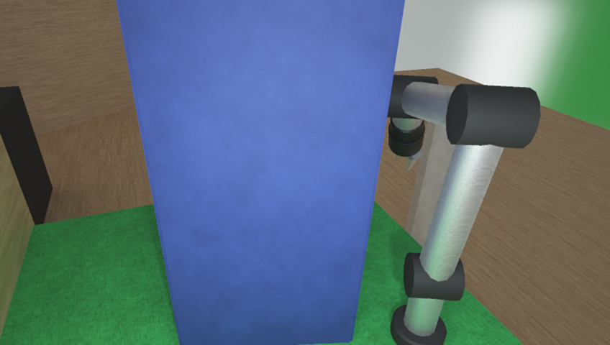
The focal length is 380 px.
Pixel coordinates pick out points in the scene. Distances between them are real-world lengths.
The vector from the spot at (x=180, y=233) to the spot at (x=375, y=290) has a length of 0.476 m.
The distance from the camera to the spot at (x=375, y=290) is 0.855 m.
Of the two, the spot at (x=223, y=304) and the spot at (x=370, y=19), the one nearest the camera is the spot at (x=370, y=19).
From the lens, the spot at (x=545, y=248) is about 2.429 m away.
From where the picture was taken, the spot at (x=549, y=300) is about 2.049 m away.
